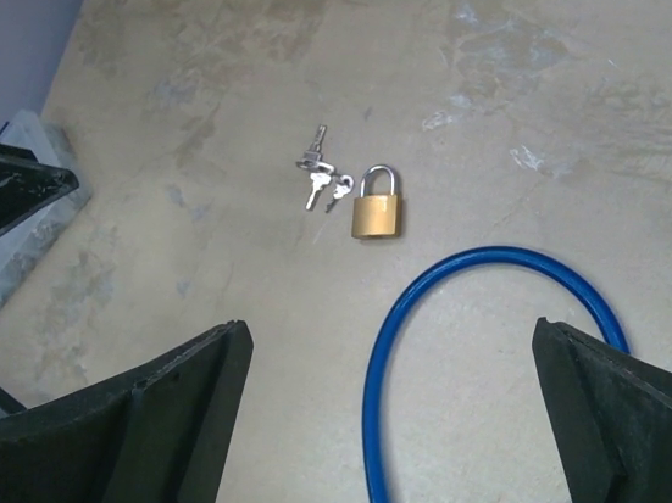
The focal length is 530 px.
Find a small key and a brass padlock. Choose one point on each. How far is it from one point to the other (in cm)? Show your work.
Small key: pixel (344, 183), depth ≈ 42.8 cm
Brass padlock: pixel (376, 208), depth ≈ 39.7 cm
Difference in the image plane ≈ 3.5 cm
Depth difference = 42.8 − 39.7 = 3.1 cm
Total distance = √(difference in the image plane² + depth difference²) = √(3.5² + 3.1²) = 4.7 cm
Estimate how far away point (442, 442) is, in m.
0.35
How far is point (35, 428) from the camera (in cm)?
6.7
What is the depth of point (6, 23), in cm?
62.5
